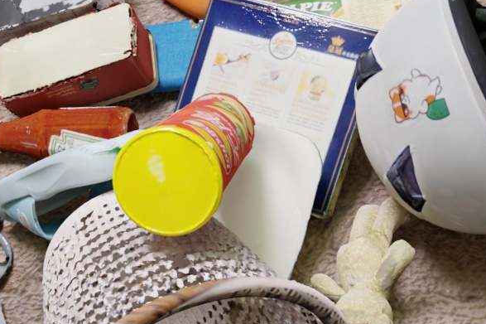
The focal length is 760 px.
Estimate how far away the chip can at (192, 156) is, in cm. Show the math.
Edges: (117, 202), (254, 121)
Physical size across the view ≈ 12.1 cm
Size in pixels = √((254 − 117)² + (202 − 121)²) = 159 px
Distance from the camera = focal length × physical size ÷ size in pixels = 760 × 12.1 ÷ 159 = 57.8 cm
